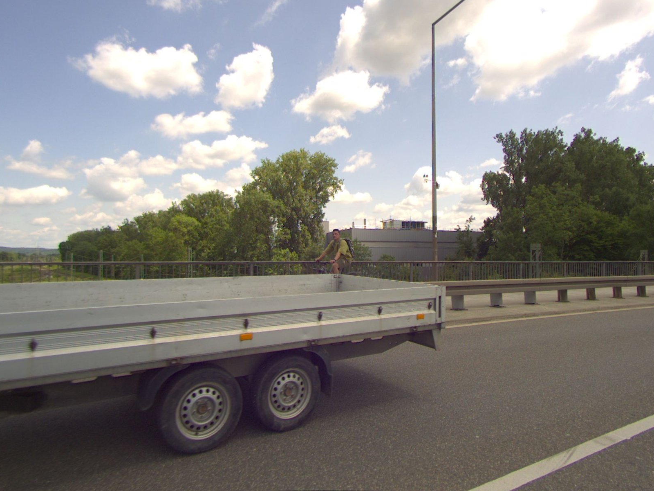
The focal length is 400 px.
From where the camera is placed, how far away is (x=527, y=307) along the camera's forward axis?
939 cm

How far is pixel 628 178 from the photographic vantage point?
69.0m

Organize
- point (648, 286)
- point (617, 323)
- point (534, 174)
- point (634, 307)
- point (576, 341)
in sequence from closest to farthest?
point (576, 341)
point (617, 323)
point (634, 307)
point (648, 286)
point (534, 174)

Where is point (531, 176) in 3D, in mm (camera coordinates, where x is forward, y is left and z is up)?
(76244, -38732, 12630)

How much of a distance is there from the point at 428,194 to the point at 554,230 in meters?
46.7

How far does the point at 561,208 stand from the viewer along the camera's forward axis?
5166cm

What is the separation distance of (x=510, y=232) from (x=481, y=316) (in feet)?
170

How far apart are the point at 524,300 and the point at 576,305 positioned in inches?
45.9

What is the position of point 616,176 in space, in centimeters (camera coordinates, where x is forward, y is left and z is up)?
(7305, -5257, 1208)

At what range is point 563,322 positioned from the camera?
805 cm

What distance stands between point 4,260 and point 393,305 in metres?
7.27

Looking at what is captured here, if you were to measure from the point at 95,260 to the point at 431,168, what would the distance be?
9.72m

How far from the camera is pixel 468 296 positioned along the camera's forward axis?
4259mm

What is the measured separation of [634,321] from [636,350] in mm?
3126

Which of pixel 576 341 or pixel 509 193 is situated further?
pixel 509 193

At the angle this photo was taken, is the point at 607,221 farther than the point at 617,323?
Yes

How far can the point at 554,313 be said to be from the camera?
357 inches

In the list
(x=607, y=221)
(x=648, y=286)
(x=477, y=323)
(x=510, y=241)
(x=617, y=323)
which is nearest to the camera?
(x=477, y=323)

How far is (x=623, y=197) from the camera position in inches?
2501

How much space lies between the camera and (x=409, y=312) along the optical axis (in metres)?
3.70

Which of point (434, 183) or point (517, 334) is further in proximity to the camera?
point (434, 183)

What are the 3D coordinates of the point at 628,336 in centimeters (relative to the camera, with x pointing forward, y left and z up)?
(697, -524, -151)

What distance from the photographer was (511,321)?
26.3ft
